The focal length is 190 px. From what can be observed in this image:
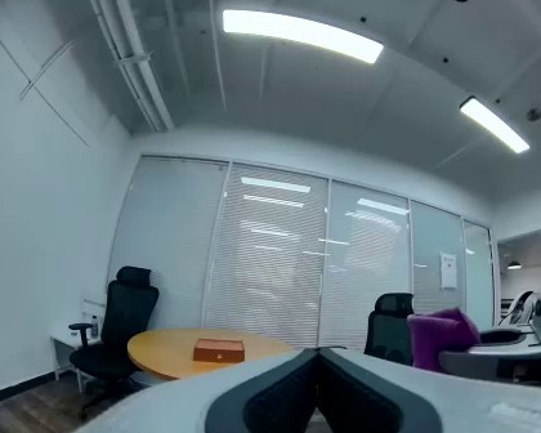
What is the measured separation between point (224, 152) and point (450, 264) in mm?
3226

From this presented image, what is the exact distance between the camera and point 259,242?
1929 mm

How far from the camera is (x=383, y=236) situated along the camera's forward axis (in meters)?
1.965

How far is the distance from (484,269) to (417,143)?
2.425 metres

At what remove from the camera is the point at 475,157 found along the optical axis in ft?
7.585

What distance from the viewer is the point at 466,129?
79.06 inches

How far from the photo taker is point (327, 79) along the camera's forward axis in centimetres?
230.8

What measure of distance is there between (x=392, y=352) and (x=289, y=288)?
1074 millimetres

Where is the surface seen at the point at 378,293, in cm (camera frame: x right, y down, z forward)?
(112.0, 80.0, 173.0)

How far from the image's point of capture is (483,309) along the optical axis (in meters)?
1.617

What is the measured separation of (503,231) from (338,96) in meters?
3.669

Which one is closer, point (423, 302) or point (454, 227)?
point (423, 302)

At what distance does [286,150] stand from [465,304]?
10.671 ft

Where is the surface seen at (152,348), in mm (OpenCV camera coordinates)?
(-661, 645, 850)

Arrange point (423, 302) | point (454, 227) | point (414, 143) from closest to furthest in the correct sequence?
point (423, 302)
point (454, 227)
point (414, 143)

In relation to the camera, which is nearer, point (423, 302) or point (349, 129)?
point (423, 302)

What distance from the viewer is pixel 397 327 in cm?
102.6

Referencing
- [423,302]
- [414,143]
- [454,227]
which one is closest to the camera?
[423,302]

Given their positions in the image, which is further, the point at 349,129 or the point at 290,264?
the point at 349,129

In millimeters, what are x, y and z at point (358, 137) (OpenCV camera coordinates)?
(1152, -1139, 2467)

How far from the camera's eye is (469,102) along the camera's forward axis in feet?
3.857

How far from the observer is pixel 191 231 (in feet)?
6.472

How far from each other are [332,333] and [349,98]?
2979 mm
